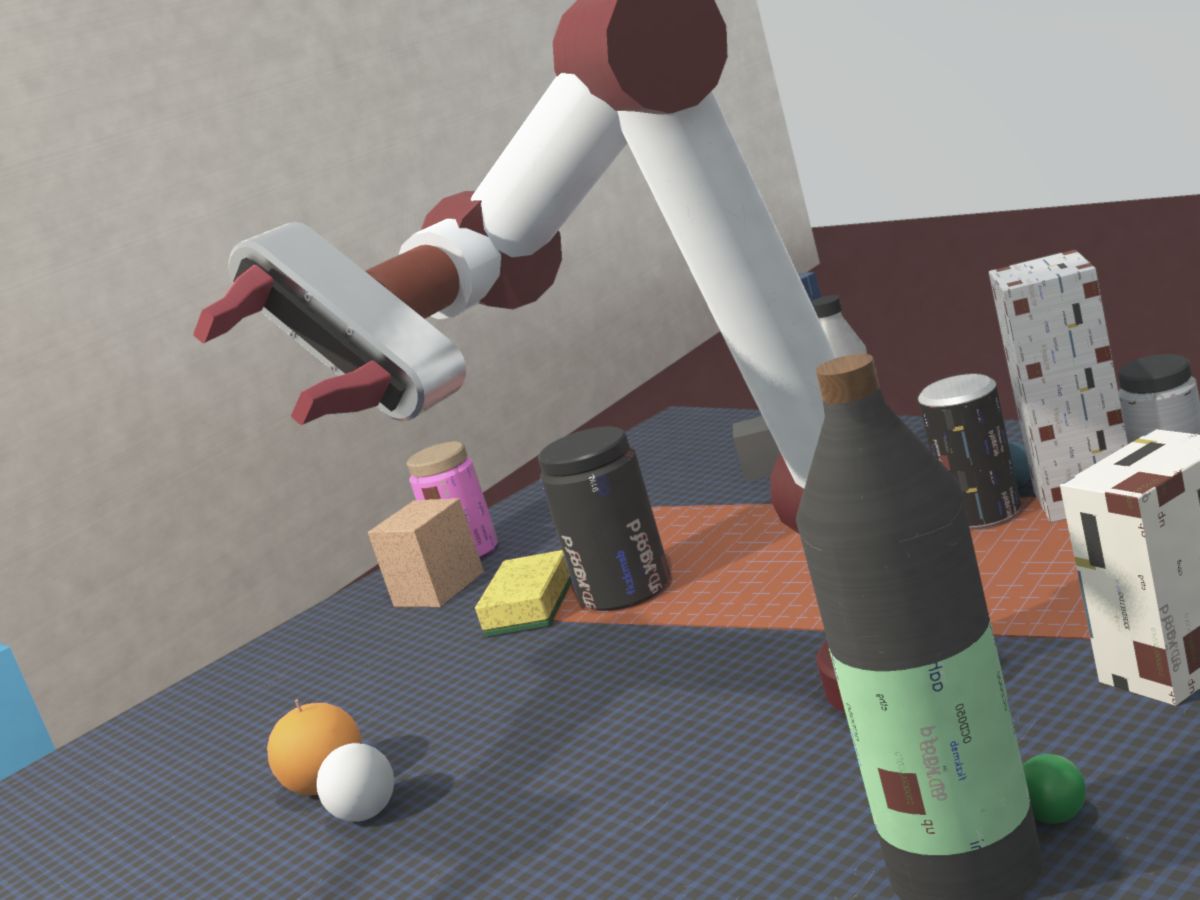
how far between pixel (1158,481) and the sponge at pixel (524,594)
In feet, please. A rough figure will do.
2 feet.
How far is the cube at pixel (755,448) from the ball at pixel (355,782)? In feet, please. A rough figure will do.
2 feet.
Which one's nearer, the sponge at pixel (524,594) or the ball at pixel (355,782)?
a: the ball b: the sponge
a: the ball
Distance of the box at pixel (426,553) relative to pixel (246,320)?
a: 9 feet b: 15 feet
a: 9 feet
